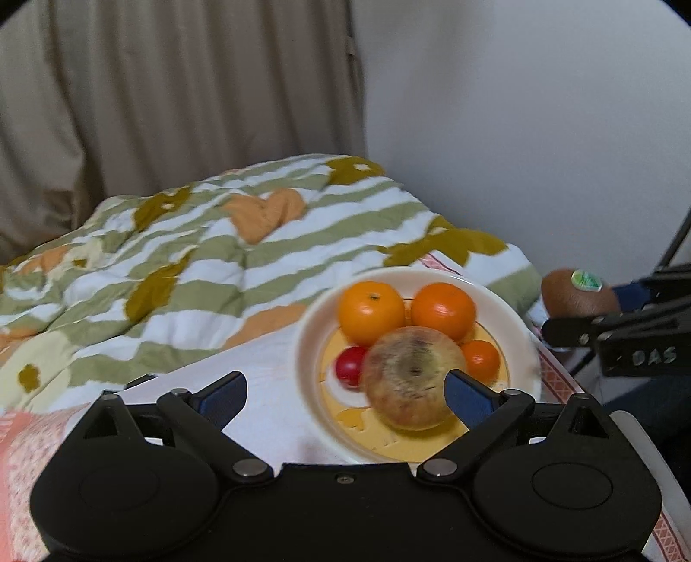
depth at the blotchy apple seen at (x=408, y=378): 8 in
farther from camera (the surface at (x=578, y=408) vs the red fruit seen at (x=350, y=365)): the red fruit seen at (x=350, y=365)
farther from viewpoint the cream plate seen at (x=516, y=333) vs the surface at (x=368, y=138): the surface at (x=368, y=138)
estimated depth of the surface at (x=402, y=36): 29 in
